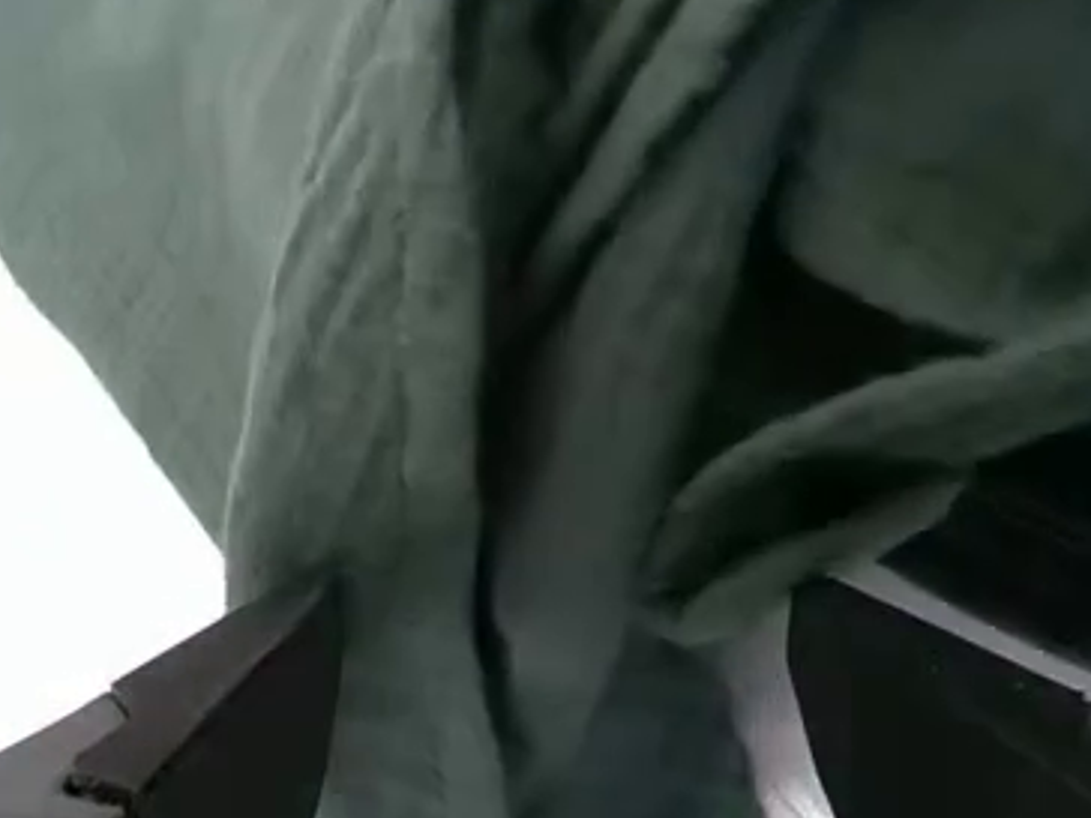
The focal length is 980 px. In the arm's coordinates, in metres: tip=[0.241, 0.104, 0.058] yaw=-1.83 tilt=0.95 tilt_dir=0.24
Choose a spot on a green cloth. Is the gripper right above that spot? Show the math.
Green cloth: pixel (684, 178)
Spot straight below the gripper: (566, 616)
Offset right in the picture ≈ 0.025 m
Offset up in the picture ≈ 0.038 m
Picture right, in the arm's axes = (cos(yaw), sin(yaw)) = (cos(-1.83), sin(-1.83)) = (-0.256, -0.967)
Picture up, in the arm's axes = (-sin(yaw), cos(yaw)) = (0.967, -0.256)
Move = offset right × picture right + offset up × picture up = 0.025 × (-0.256, -0.967) + 0.038 × (0.967, -0.256) = (0.030, -0.034) m
Target = tip + move = (0.241, 0.104) + (0.030, -0.034) = (0.271, 0.070) m
Length of the move = √(0.030² + (-0.034)²) = 0.045 m
Lined up (within 0.02 m)? 0.045 ≥ 0.02, so no
